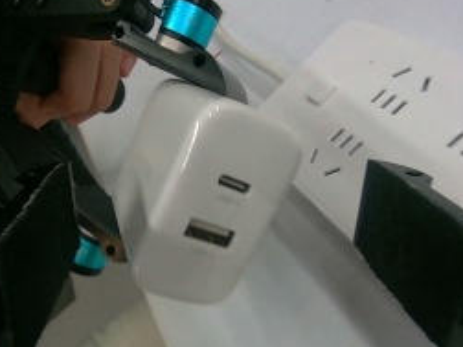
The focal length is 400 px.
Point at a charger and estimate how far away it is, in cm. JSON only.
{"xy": [210, 166], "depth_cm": 8.6}
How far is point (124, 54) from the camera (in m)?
0.201
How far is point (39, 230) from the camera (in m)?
0.088
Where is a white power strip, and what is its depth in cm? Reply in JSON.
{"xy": [386, 101], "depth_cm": 18.0}
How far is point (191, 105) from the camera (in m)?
0.087
